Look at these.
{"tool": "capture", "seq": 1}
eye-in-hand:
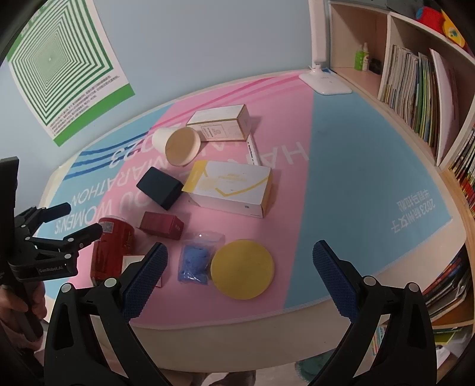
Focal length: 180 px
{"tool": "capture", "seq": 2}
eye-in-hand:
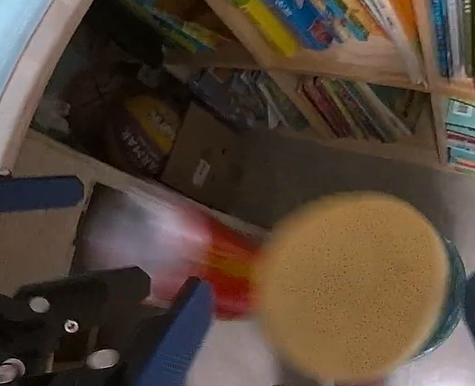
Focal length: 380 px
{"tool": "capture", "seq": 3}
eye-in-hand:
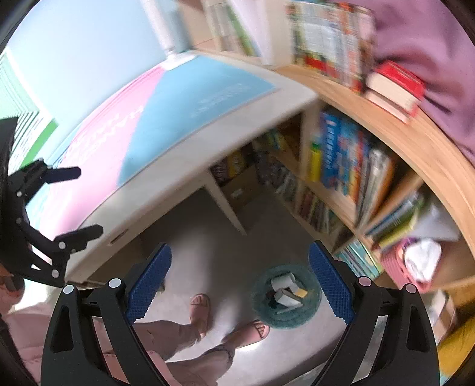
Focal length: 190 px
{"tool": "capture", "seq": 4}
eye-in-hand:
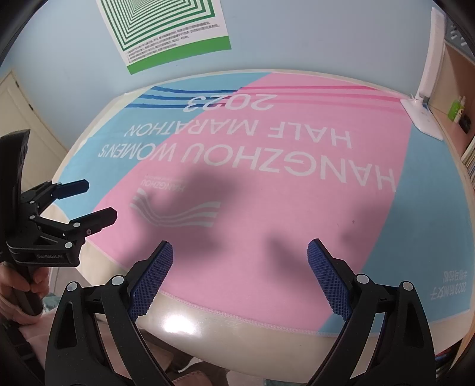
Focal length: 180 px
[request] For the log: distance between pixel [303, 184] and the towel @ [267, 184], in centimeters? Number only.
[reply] 5.0
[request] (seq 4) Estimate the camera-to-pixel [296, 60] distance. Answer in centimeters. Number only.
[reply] 41.4
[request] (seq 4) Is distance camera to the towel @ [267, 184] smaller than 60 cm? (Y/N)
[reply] Y
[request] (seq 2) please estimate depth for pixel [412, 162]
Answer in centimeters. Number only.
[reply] 83.5
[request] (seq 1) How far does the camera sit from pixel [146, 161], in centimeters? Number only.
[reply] 35.9
